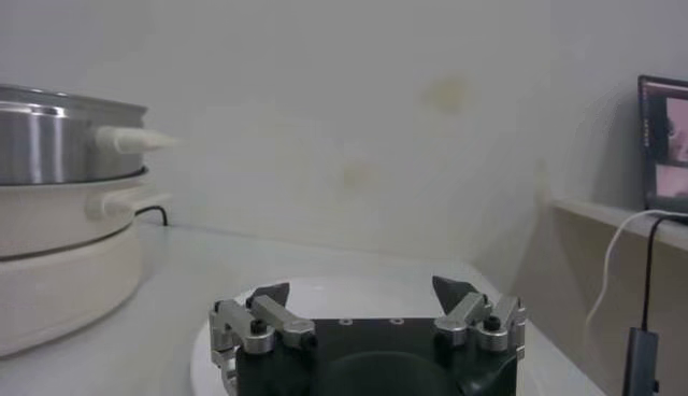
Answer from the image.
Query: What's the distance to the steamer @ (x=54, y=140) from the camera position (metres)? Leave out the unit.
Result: 0.285
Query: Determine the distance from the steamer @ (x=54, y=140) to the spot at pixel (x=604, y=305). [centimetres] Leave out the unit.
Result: 90.7
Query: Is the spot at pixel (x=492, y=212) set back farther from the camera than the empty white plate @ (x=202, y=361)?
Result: yes
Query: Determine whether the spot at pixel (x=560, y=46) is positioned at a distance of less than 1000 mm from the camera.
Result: yes
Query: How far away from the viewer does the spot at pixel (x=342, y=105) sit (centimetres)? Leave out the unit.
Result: 66.2
